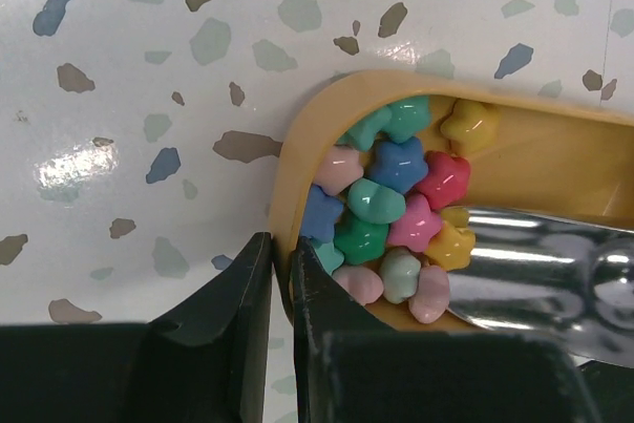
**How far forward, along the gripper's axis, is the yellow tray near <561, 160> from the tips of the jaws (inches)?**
2.1 in

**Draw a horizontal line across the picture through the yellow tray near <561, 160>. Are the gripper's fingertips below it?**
Yes

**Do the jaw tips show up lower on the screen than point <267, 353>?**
No

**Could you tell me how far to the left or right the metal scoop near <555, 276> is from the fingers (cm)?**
Right 11.3 cm

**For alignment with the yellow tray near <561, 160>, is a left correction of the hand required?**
No

